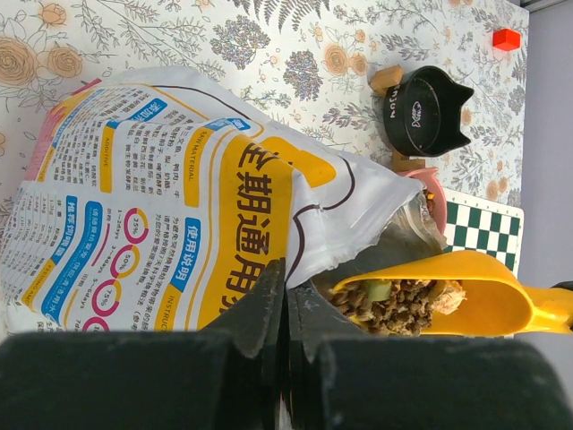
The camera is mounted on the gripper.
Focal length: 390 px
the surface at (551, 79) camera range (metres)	0.766
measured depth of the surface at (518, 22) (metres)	0.748
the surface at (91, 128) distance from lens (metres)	0.223
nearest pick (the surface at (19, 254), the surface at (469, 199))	surface at (19, 254)
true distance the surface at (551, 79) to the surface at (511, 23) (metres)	0.142
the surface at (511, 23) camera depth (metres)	0.735
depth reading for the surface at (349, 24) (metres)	0.517
